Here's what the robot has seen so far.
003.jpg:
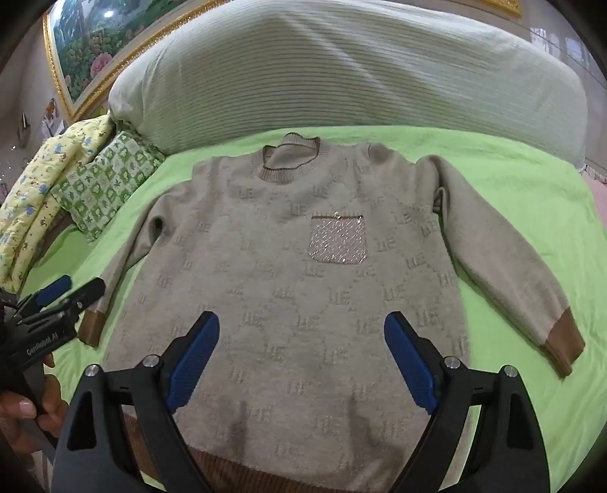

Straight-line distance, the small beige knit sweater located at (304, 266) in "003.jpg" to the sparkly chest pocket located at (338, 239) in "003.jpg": 5.2 cm.
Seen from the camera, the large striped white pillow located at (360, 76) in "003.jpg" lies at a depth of 35.9 cm.
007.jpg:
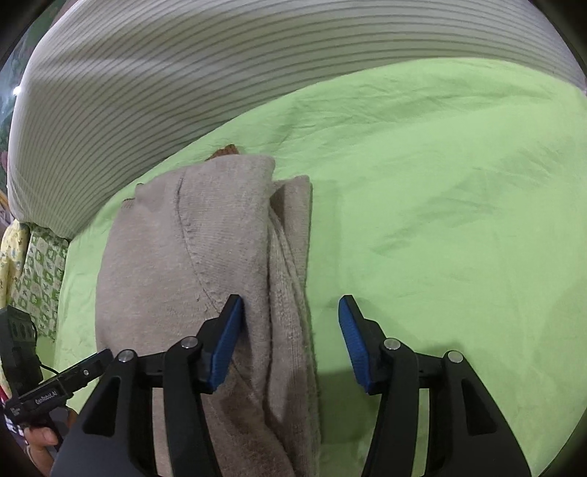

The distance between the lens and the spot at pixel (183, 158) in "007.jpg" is 23.9 cm.
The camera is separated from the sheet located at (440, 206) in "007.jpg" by 13.6 cm.
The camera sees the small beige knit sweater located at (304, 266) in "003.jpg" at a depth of 25.6 cm.
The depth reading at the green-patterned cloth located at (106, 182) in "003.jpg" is 46.4 cm.
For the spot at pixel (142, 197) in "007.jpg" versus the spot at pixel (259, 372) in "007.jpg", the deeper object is the spot at pixel (142, 197) in "007.jpg".
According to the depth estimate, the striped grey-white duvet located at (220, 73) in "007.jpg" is 18.3 cm from the camera.
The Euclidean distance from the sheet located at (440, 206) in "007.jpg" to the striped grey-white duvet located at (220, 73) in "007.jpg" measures 24.3 cm.
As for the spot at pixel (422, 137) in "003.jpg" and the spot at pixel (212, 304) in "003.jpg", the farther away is the spot at pixel (422, 137) in "003.jpg".
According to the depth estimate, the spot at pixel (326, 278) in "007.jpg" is 14.0 cm from the camera.
